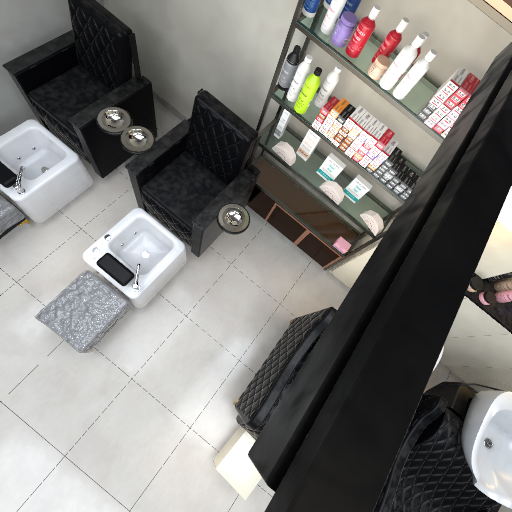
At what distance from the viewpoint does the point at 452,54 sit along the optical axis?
1409mm

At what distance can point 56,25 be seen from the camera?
241.1 cm

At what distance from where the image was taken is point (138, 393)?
7.555 feet

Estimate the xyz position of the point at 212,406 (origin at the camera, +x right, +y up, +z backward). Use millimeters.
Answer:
(-351, -1215, -2394)

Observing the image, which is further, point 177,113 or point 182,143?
point 177,113

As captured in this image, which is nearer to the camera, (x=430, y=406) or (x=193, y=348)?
(x=430, y=406)

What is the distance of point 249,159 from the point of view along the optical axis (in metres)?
2.242

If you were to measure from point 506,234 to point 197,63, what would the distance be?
2.524 metres

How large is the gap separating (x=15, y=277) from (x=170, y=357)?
1378mm

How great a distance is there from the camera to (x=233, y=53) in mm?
2155

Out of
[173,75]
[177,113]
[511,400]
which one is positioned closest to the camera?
[511,400]

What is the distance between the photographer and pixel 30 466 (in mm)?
2024

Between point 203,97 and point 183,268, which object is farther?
point 183,268

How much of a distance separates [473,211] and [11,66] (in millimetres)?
3025

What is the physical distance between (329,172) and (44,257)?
93.64 inches

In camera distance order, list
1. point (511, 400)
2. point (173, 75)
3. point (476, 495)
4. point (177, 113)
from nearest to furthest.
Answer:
point (511, 400)
point (476, 495)
point (173, 75)
point (177, 113)

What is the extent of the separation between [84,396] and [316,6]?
2.843m

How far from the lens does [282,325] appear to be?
107.60 inches

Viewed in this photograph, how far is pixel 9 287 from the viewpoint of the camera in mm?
2320

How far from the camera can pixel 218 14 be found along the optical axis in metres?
2.001

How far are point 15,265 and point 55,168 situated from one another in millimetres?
845

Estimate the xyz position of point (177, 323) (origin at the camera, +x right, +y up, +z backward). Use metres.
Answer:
(-0.669, -0.575, -2.527)

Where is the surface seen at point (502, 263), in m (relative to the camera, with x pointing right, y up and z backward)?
(1.549, -0.047, -1.863)
